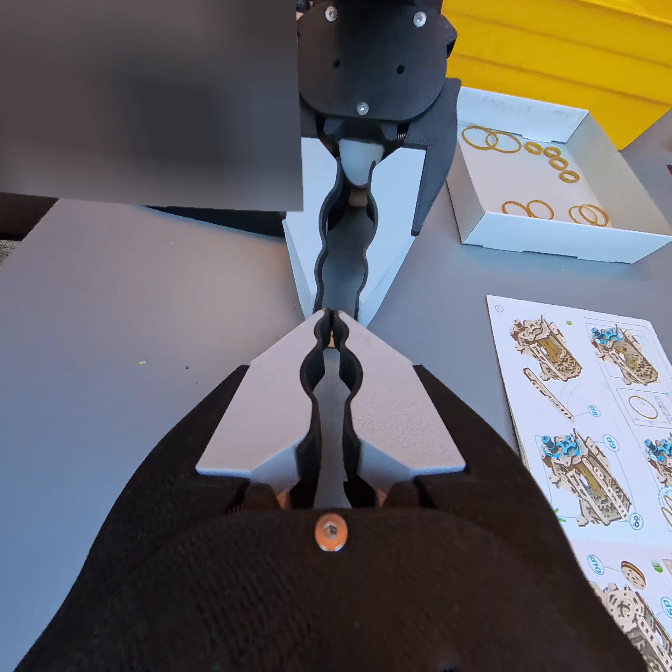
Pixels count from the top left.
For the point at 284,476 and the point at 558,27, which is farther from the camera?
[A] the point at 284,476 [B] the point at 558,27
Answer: B
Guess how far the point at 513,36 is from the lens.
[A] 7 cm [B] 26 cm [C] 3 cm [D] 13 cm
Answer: B
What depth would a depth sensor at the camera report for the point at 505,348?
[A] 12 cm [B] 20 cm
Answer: B
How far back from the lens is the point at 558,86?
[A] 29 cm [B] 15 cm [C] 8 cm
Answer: A
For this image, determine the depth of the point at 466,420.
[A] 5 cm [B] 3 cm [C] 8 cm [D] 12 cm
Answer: C
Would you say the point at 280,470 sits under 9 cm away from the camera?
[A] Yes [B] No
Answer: A
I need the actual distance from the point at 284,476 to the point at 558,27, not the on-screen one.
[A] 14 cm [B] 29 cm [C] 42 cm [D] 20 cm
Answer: C
